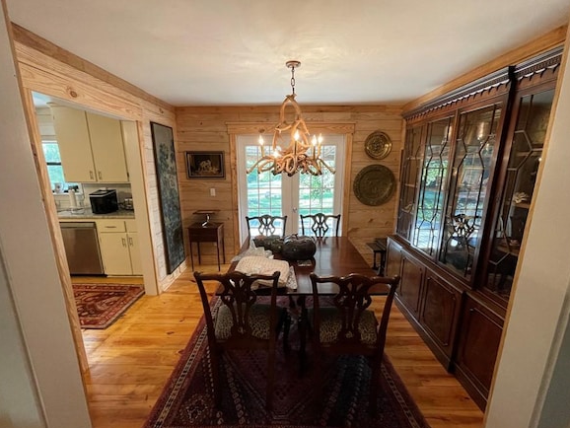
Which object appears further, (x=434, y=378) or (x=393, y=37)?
(x=434, y=378)

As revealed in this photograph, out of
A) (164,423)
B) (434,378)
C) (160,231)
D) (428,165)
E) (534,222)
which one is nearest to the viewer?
(534,222)

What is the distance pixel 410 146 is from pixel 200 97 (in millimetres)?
2522

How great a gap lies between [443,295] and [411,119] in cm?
193

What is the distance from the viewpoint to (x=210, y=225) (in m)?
3.62

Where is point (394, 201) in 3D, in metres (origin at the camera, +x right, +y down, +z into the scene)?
(1.62, -0.17, 3.67)

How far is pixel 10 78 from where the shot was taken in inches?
26.4

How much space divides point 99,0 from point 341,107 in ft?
9.36

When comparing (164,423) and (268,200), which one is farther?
(268,200)

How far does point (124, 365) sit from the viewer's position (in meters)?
1.97

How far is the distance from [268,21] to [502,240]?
6.48 ft

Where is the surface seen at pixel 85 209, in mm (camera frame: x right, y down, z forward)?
(-2978, -59, 3654)

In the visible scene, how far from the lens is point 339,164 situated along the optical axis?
368 cm

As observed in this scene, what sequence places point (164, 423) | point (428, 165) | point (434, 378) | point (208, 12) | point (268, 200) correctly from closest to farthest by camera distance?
point (208, 12), point (164, 423), point (434, 378), point (428, 165), point (268, 200)

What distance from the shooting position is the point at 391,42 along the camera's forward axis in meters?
1.62

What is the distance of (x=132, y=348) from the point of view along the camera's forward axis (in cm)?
216

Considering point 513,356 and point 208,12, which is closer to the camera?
point 513,356

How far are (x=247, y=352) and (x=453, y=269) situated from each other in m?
1.86

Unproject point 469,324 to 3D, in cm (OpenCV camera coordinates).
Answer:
(132, 80, 176)

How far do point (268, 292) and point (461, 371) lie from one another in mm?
1581

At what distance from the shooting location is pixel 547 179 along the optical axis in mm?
738

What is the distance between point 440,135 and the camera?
7.62 ft

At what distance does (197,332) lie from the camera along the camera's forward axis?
2.37 meters
